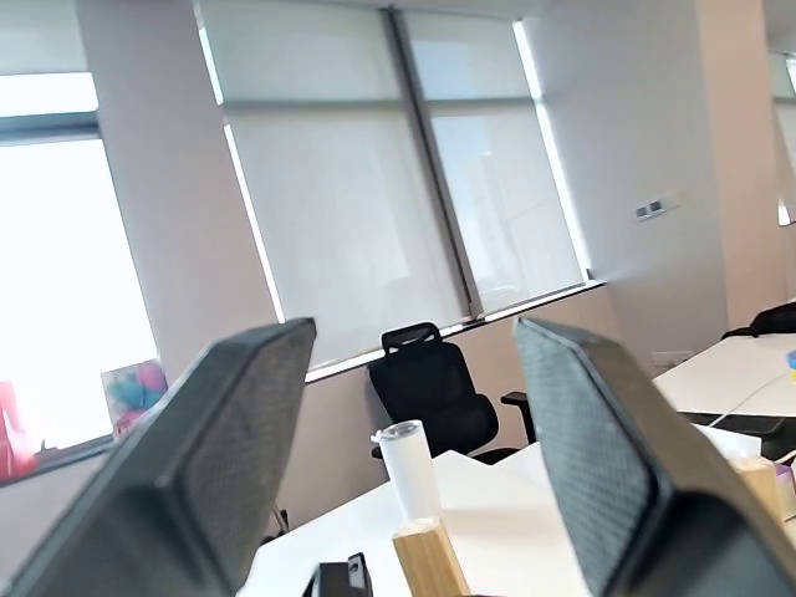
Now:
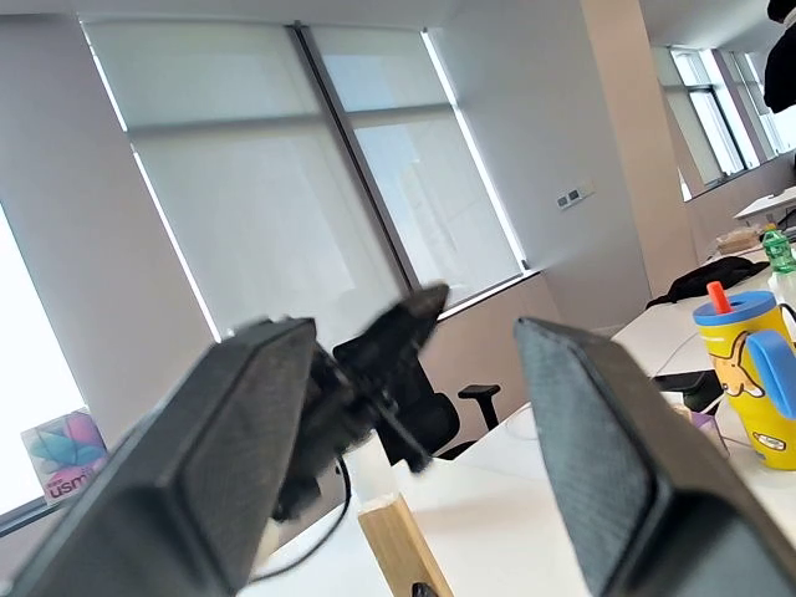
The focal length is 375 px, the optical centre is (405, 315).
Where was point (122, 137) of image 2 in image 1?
[215, 110]
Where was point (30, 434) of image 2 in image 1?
[108, 376]
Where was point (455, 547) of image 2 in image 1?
[491, 552]
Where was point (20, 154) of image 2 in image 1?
[126, 118]
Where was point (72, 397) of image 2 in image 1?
[149, 345]
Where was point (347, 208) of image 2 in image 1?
[414, 197]
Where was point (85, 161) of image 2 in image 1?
[181, 130]
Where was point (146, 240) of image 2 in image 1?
[226, 210]
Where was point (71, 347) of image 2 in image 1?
[152, 300]
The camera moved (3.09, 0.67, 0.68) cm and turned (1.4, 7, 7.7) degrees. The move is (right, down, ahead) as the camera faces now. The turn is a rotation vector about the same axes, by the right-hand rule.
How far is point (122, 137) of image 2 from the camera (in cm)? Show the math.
Match in image 1: (215, 110)
Lens distortion: small
Without the rotation = (215, 110) rotated by (-1.4, -7, -7.7) degrees = (129, 138)
Disparity in x = 129 - 122 = 7 px, too small to triangulate
Estimated depth: about 152.8 cm
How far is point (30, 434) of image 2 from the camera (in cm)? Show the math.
Match in image 1: (108, 376)
Lens distortion: small
Without the rotation = (108, 376) rotated by (-1.4, -7, -7.7) degrees = (36, 440)
Disparity in x = 36 - 30 = 6 px, too small to triangulate
Estimated depth: about 123.9 cm
